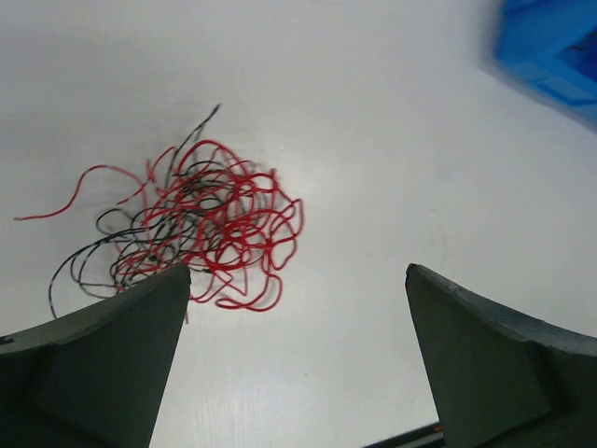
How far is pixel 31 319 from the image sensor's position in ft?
0.844

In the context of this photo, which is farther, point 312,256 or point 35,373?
point 312,256

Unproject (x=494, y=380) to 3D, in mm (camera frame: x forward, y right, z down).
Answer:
(82, 44, 34)

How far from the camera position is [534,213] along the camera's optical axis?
434 millimetres

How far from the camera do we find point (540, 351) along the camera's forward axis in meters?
0.066

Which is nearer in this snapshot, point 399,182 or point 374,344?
point 399,182

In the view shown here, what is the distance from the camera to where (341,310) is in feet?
1.175

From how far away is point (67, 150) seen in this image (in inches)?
9.61

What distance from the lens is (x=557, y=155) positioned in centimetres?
42.7

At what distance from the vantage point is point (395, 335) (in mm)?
392

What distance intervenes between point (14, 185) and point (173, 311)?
18.8 centimetres

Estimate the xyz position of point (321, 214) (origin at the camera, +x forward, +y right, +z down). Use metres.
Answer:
(0.327, 0.018, -0.014)

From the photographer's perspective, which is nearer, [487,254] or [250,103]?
[250,103]

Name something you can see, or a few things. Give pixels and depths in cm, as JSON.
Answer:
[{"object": "blue bin", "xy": [550, 47], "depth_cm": 30.2}]

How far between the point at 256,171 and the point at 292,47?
101 mm

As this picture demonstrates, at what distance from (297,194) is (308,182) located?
0.014 metres

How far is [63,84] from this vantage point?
23.6cm

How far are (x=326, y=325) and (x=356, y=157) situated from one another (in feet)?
0.530
